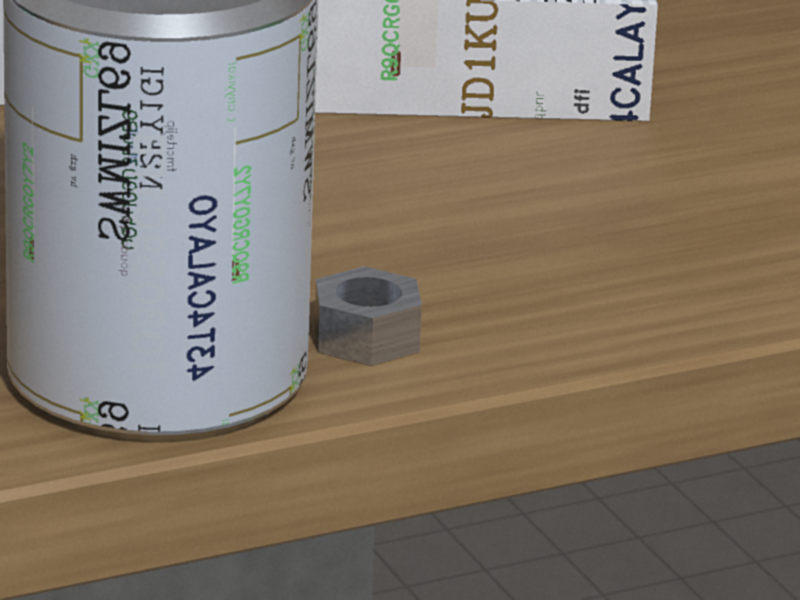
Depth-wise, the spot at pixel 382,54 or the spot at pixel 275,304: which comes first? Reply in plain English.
The nearer one is the spot at pixel 275,304.
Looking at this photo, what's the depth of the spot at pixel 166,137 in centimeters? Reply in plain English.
That's 85cm.
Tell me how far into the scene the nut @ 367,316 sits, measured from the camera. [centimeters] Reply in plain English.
I'd estimate 92cm.
